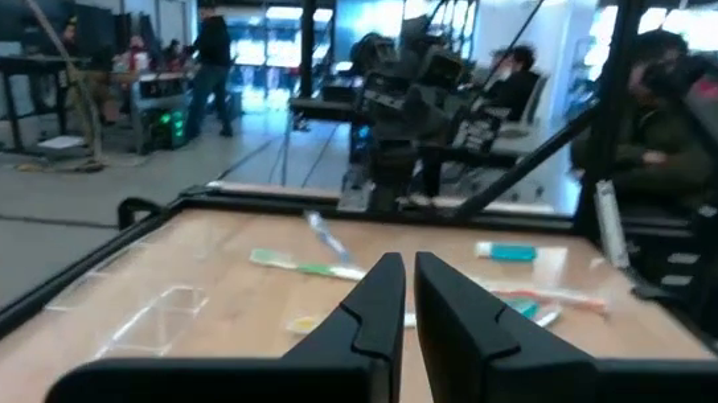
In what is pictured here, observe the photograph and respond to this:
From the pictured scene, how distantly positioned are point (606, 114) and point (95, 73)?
181.10 inches

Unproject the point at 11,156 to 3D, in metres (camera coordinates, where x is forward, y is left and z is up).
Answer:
(3.955, 3.211, 0.416)

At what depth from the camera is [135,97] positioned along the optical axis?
4.231m

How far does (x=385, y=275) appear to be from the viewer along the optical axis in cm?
9.0

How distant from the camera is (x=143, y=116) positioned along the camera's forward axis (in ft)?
14.219

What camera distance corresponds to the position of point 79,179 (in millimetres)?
3561

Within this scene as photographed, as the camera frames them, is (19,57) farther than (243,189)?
Yes

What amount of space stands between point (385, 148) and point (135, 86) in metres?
4.266

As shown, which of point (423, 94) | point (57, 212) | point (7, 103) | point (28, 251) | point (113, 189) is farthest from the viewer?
point (7, 103)

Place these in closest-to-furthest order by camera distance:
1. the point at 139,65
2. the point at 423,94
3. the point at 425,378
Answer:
the point at 425,378 < the point at 423,94 < the point at 139,65

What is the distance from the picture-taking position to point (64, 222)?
2727mm

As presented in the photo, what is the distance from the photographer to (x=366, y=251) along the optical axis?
64.8cm

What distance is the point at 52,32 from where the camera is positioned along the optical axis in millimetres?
3814

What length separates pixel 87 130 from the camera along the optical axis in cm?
411.0

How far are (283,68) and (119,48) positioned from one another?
5.397 ft

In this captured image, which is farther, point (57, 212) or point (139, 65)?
point (139, 65)

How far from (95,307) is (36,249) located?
243.2 centimetres

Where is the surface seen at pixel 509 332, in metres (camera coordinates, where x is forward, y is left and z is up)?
(0.065, -0.023, -0.020)

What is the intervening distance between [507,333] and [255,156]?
15.139 ft

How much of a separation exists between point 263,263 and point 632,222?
69.1cm

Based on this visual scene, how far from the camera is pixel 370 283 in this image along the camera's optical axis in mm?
85

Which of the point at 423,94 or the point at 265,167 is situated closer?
the point at 423,94

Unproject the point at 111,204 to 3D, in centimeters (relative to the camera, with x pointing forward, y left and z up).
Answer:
(309.6, 178.2, -1.9)
